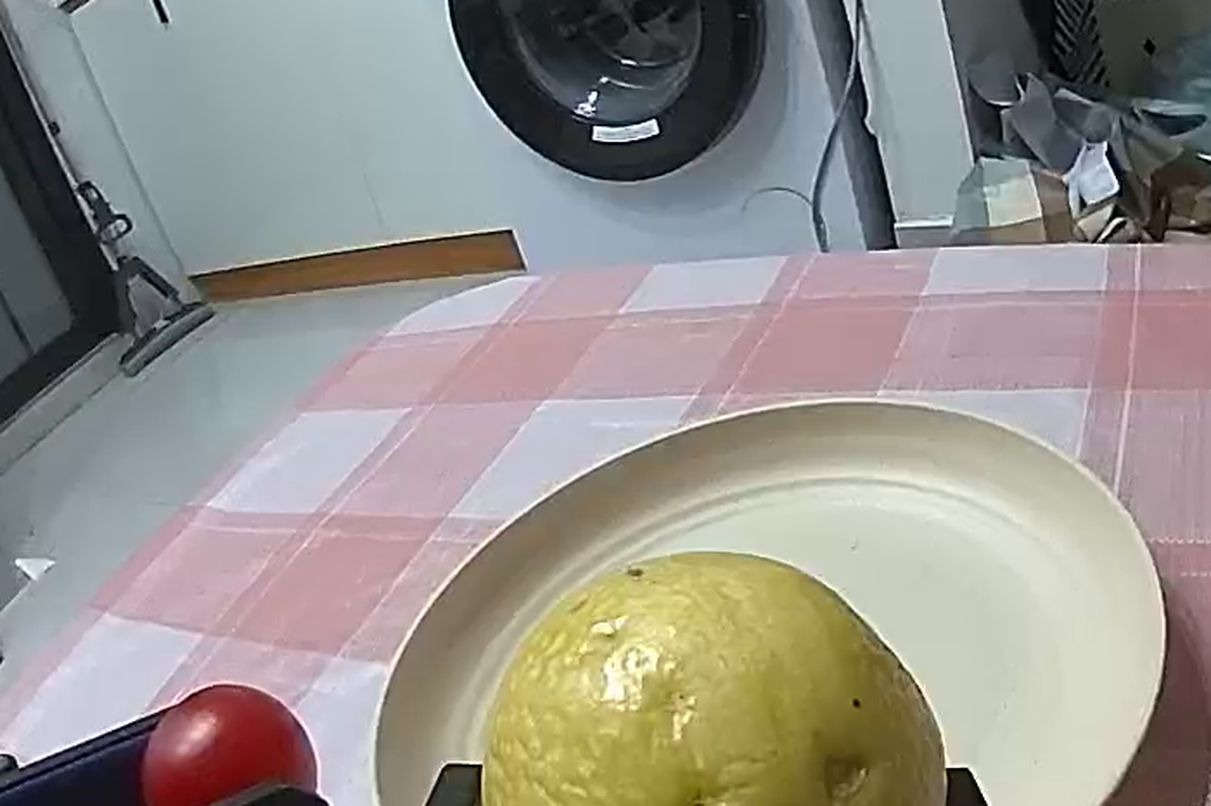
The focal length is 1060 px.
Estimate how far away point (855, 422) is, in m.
0.325
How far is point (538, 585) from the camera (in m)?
0.316
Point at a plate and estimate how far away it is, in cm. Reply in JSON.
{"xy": [978, 549], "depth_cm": 28.7}
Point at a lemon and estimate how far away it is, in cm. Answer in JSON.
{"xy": [708, 760], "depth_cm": 9.0}
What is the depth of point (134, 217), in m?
2.537
